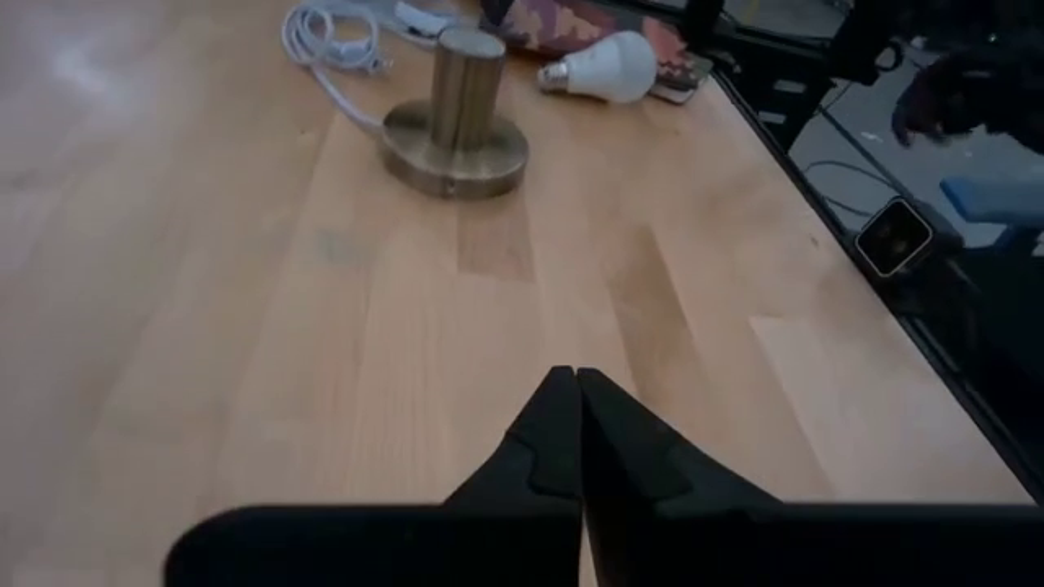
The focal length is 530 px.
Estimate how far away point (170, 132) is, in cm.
30.5
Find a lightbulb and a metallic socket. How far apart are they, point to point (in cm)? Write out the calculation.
Lightbulb: pixel (607, 72), depth ≈ 44.4 cm
Metallic socket: pixel (454, 152), depth ≈ 33.1 cm
Difference across the image ≈ 15.1 cm
Depth difference = 44.4 - 33.1 = 11.3 cm
Total distance = √(difference across the image² + depth difference²) = √(15.1² + 11.3²) = 18.9 cm
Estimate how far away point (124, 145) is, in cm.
28.8
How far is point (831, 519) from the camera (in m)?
0.035
